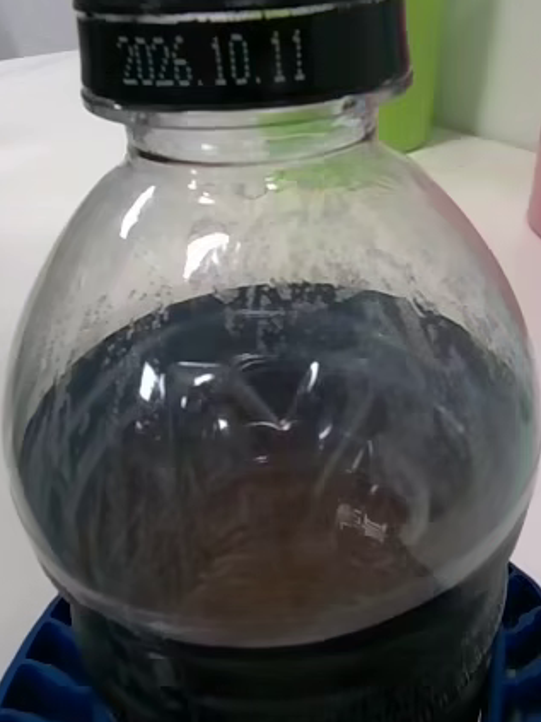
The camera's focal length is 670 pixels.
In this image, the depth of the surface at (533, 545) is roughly 0.22 metres.
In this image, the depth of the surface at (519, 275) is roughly 0.37 metres.
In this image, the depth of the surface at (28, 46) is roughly 1.33 metres.
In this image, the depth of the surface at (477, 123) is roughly 0.59 metres.
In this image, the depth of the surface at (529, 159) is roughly 0.54 metres.
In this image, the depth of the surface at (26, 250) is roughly 0.42 metres.
